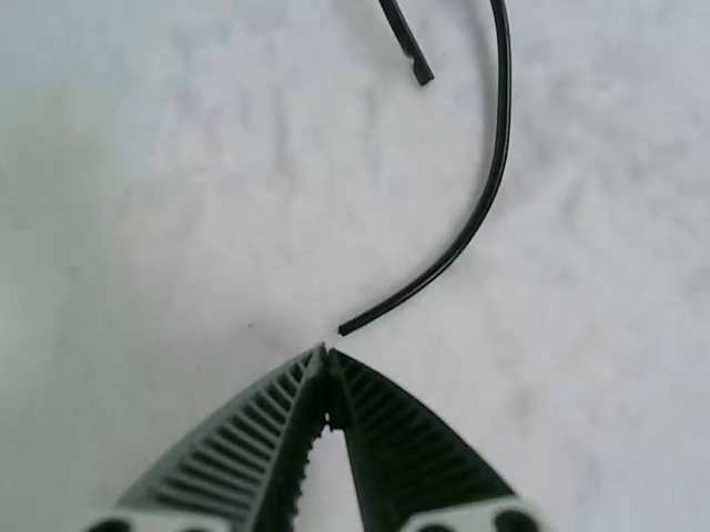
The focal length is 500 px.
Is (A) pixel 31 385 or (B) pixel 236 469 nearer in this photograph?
(B) pixel 236 469

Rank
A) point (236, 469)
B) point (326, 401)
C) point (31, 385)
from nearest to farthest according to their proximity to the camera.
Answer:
point (236, 469) < point (326, 401) < point (31, 385)

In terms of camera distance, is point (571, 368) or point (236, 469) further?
point (571, 368)

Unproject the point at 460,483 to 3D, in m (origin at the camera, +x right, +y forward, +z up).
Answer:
(0.018, 0.085, -0.037)

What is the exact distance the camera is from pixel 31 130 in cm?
16.1

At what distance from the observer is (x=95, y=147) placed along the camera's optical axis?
158 millimetres

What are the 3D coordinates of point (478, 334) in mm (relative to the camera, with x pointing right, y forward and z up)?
(35, 142, -19)

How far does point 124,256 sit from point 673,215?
0.163m

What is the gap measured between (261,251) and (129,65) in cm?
7.7

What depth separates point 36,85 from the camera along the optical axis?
16.4 centimetres

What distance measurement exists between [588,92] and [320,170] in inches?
3.37

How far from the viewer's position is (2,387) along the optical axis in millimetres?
146

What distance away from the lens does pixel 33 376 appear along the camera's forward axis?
14.6cm

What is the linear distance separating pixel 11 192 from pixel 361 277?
11.3cm

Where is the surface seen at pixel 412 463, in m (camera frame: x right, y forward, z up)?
(0.010, 0.090, -0.035)

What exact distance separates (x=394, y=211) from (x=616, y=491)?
0.097 metres

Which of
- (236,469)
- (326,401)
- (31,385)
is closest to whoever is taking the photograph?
(236,469)

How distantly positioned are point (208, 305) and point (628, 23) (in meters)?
0.157

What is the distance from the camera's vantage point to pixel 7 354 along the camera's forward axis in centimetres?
14.8

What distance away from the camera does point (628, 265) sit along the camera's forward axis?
0.144 m

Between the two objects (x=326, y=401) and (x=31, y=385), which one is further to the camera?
(x=31, y=385)

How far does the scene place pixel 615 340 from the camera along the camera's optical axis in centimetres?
14.0

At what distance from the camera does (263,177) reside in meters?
0.154
